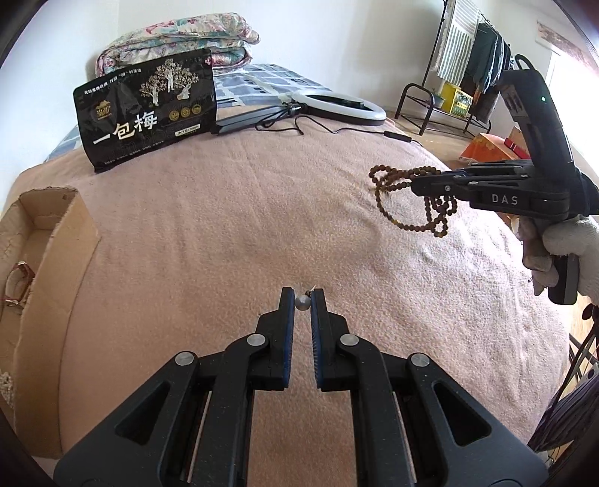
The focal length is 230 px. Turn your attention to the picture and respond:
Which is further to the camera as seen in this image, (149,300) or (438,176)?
(438,176)

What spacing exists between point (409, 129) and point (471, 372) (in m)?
1.886

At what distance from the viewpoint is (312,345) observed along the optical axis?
0.153m

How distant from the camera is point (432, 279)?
0.686ft

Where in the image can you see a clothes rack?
[472,64]

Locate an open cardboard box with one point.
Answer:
(64, 240)

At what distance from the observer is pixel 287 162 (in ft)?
1.020

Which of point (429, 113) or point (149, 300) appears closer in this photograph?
point (149, 300)

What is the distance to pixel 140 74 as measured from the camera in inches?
8.41

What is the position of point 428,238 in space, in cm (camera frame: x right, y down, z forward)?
(15.3, 0.3, 24.7)

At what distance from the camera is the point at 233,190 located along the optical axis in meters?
0.254

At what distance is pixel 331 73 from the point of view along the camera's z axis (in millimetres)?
1446

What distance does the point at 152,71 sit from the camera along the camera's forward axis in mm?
223

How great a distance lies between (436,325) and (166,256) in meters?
0.255

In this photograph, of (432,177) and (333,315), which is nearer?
(333,315)

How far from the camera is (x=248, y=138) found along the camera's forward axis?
349mm

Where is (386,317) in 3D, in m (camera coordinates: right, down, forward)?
(0.072, 0.068, 0.175)

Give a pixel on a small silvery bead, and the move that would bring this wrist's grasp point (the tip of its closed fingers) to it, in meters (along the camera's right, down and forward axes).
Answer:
(302, 302), offset (0.001, 0.000, -0.012)

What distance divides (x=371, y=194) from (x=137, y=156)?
1.186 ft
